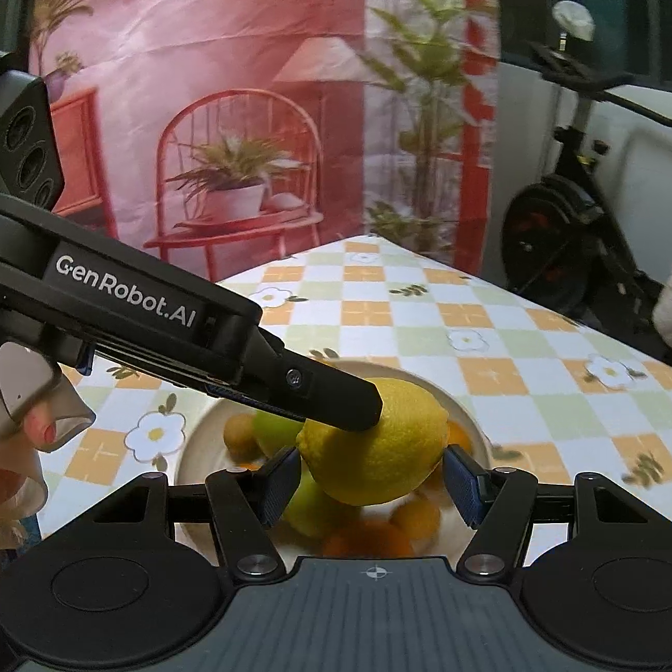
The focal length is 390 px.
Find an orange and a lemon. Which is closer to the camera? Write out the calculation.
Orange: at (367, 537), depth ≈ 17.6 cm
Lemon: at (379, 465), depth ≈ 13.4 cm
Depths: 13.4 < 17.6
Closer to the camera: lemon
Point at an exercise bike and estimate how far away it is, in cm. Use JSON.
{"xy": [565, 250], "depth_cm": 108.2}
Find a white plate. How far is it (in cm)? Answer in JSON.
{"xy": [203, 456], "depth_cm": 23.5}
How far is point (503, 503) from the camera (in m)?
0.079
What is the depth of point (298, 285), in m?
0.486
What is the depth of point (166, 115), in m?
0.658
